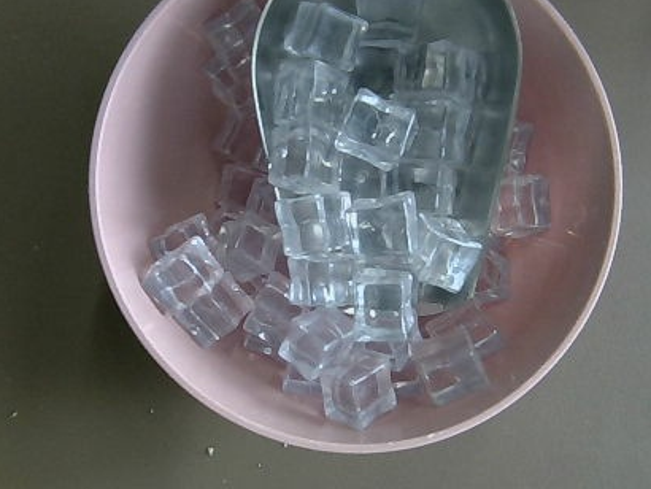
Query: Which is closer: the pink ice bowl @ (132,188), the spot at pixel (605,408)? Answer in a sentence.
Result: It looks like the pink ice bowl @ (132,188) is nearer.
Query: Which is closer: the spot at pixel (478,394), the spot at pixel (91,292)? Answer in a sentence.
Result: It looks like the spot at pixel (478,394) is nearer.
Query: Which is closer: the spot at pixel (532,375), the spot at pixel (164,405)? Answer in a sentence.
Result: It looks like the spot at pixel (532,375) is nearer.
Query: Work out how far the spot at pixel (304,72) is from the camera's viewpoint. Give it in millimetres. Tell me briefly.
Result: Looks like 288 millimetres.
Query: What depth would a depth sensor at the camera report for the spot at pixel (419,110) (millimetres)? Answer in a sentence.
Result: It's roughly 287 millimetres from the lens.
Query: What distance is there between the pink ice bowl @ (132,188) and the spot at pixel (164,405) (millimetres)? Answer in a sentence.
Result: I'd say 122 millimetres.
